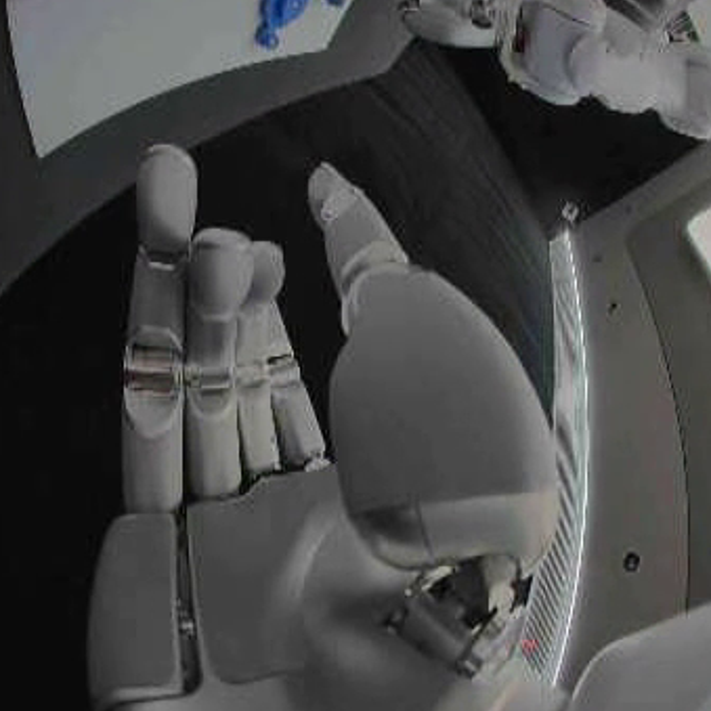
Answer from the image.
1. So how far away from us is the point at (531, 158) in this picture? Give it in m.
2.30
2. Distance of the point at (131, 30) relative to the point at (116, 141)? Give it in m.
0.10
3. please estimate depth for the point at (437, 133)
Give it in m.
1.46
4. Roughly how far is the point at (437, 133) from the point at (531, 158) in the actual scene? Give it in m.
1.65
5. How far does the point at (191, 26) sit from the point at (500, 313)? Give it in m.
1.52
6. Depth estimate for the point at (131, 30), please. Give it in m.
0.09
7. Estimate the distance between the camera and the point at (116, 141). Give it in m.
0.16
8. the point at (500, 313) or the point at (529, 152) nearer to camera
point at (500, 313)
